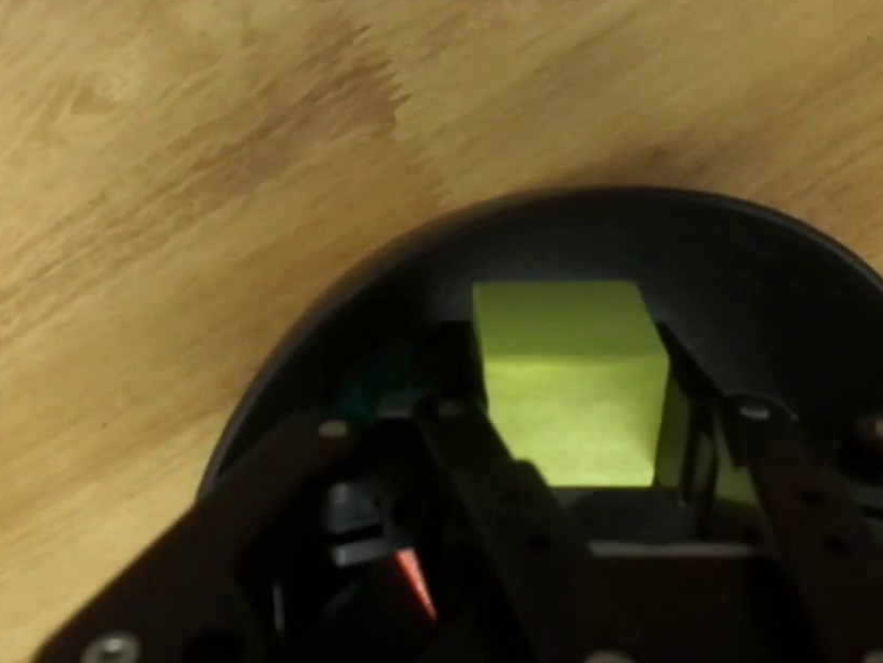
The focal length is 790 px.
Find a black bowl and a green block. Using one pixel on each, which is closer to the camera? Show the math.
Black bowl: at (796, 329), depth: about 18.0 cm
Green block: at (573, 353), depth: about 13.6 cm
Depths: 13.6 < 18.0
Answer: green block
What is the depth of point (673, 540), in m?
0.21
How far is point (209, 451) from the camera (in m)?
0.22
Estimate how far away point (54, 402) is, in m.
0.20
